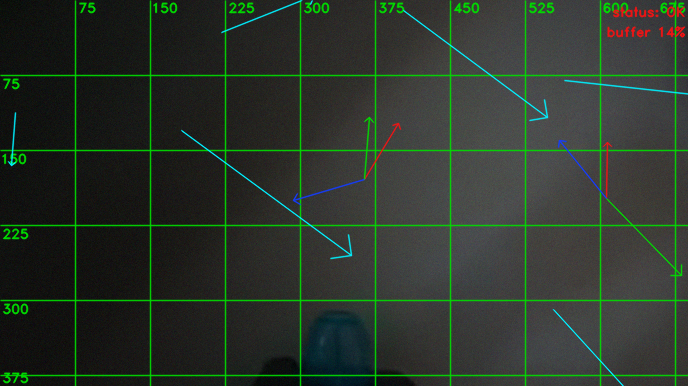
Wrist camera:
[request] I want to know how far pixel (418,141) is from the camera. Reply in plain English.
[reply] The picture puts pixel (418,141) at a depth of 7.9 inches.
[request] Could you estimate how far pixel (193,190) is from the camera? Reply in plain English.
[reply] Pixel (193,190) lies at roughly 7.7 inches from the camera.
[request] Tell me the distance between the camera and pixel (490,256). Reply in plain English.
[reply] Measured from the camera, pixel (490,256) is 7.7 inches away.
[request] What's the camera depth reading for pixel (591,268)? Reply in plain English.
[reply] The scene depth at pixel (591,268) is 7.7 inches.
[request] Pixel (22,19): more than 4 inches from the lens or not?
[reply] Yes.
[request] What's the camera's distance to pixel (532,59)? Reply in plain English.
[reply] The estimated depth of pixel (532,59) from the camera is 8.1 inches.
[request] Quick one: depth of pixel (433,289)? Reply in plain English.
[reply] The distance from the camera to pixel (433,289) is 7.6 inches.
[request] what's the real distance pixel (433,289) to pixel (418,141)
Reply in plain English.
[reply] The 3D distance between pixel (433,289) and pixel (418,141) comes to 1.5 inches.
